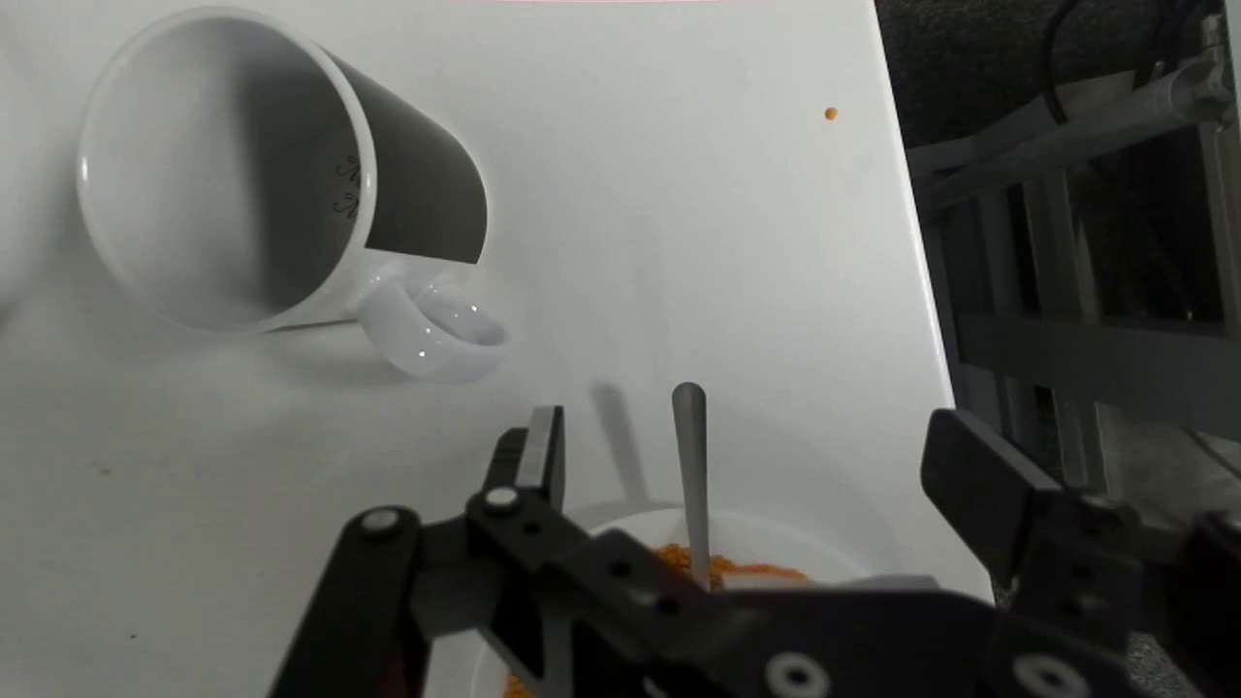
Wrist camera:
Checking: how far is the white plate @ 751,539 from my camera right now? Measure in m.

0.279

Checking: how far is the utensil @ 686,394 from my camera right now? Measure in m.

0.276

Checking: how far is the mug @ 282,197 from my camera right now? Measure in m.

0.269

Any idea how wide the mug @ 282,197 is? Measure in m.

0.074

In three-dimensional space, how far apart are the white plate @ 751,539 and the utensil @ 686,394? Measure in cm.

6.4

